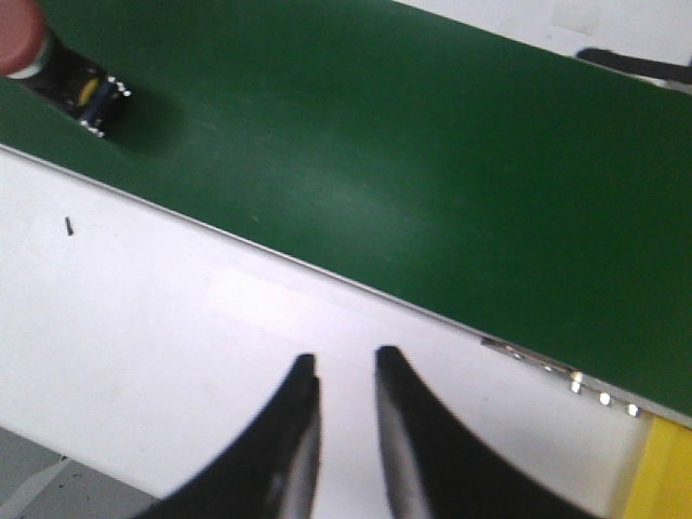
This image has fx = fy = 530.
### Turn the picture a quarter turn counterclockwise: would the green conveyor belt at (495, 181) be above or below the red button at (23, 22)?
Above

### To carry something from the red button at (23, 22) over to the green conveyor belt at (495, 181), which direction in the camera image does the arm travel, right or left?
Right

### Cropping away the lower part of the picture bit by bit, which of the green conveyor belt at (495, 181) or the red button at (23, 22) is the last to remain?
The red button

### When a scanner sweeps this picture from top to bottom, does it reach the green conveyor belt at (495, 181) earlier than the red button at (23, 22)?
No

